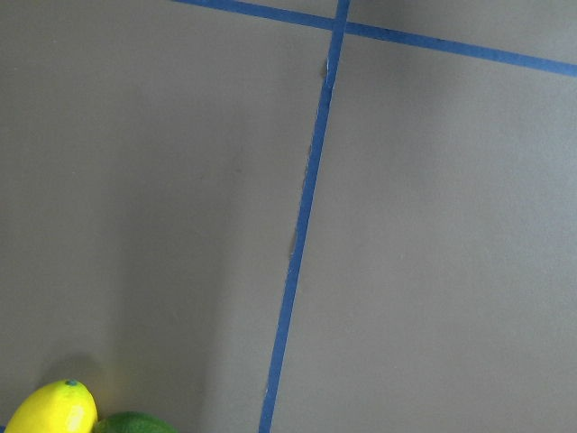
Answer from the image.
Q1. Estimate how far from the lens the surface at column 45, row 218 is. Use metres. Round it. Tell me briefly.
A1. Maybe 0.36 meters.

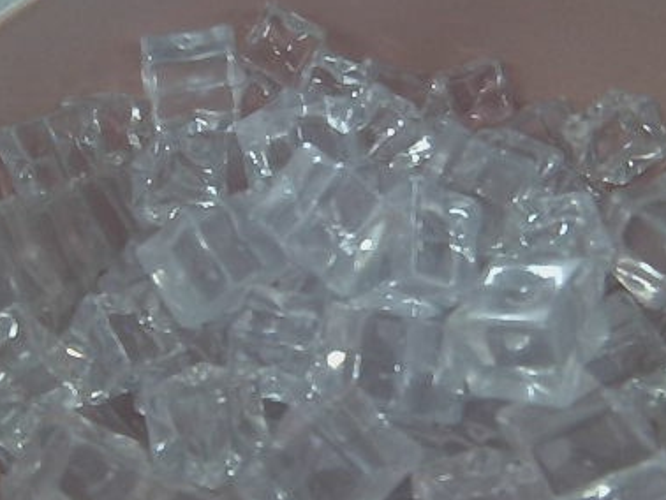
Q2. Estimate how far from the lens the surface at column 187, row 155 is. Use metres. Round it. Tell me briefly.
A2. Maybe 0.21 meters.

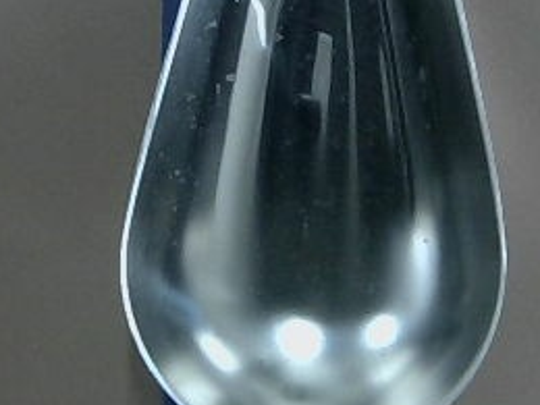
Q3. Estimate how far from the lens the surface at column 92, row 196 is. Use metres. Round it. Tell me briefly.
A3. Maybe 0.30 meters.

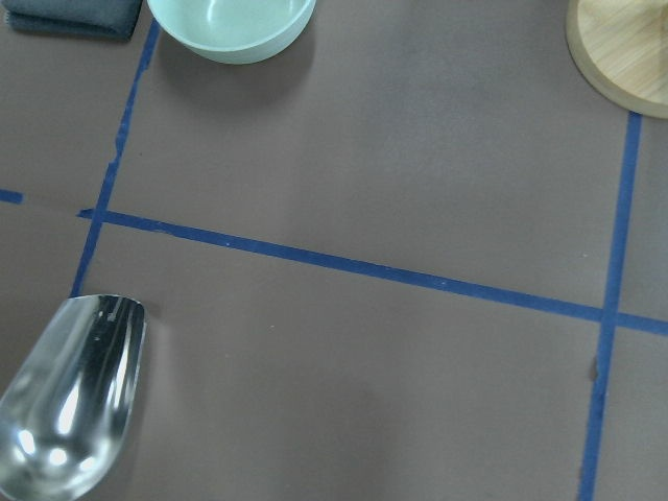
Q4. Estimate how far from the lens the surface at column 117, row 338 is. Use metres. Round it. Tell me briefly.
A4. Maybe 0.36 meters.

